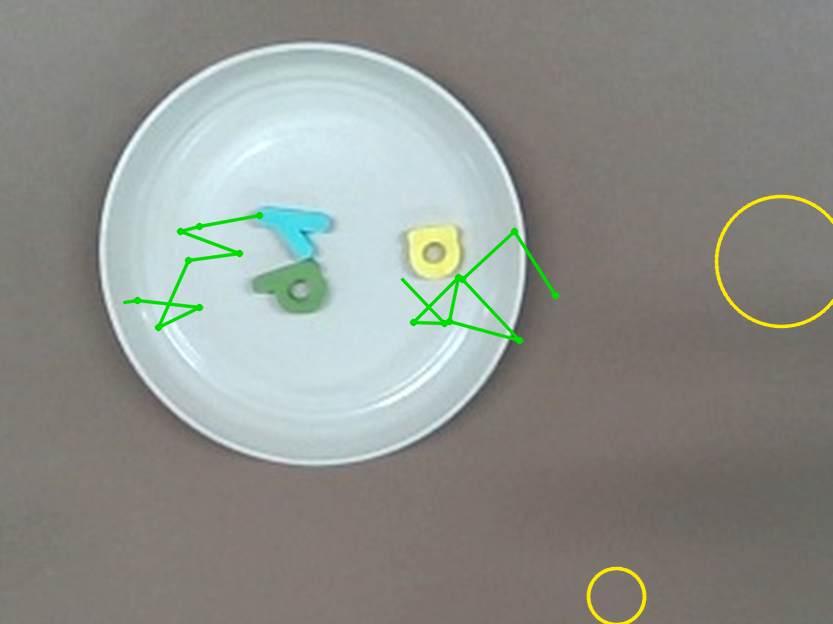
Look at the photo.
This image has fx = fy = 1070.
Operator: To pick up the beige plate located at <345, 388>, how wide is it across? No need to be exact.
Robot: 20 centimeters
